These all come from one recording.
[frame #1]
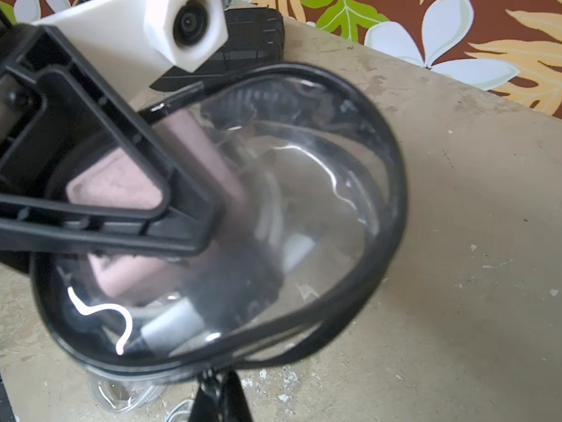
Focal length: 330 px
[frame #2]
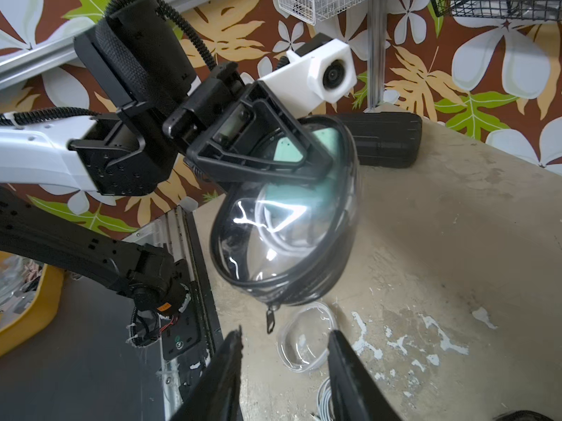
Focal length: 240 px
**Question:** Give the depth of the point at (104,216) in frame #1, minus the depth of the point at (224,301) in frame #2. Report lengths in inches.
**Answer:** -16.3

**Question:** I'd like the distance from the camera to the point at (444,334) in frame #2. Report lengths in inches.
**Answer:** 13.8

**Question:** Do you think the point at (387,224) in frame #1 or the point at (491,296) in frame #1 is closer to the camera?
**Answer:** point at (387,224) in frame #1

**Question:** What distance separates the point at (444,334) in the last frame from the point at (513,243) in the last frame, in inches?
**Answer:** 7.9

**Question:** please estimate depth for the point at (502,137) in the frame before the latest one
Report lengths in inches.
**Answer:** 19.2

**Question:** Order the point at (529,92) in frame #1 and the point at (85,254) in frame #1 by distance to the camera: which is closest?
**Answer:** point at (85,254) in frame #1

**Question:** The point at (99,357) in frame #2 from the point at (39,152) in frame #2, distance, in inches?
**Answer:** 17.4

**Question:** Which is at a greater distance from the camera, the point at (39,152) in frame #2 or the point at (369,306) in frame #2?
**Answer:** point at (369,306) in frame #2

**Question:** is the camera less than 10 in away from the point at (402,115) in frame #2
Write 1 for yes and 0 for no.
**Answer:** 0

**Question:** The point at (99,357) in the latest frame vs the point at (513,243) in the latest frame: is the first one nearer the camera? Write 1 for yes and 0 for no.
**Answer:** 0

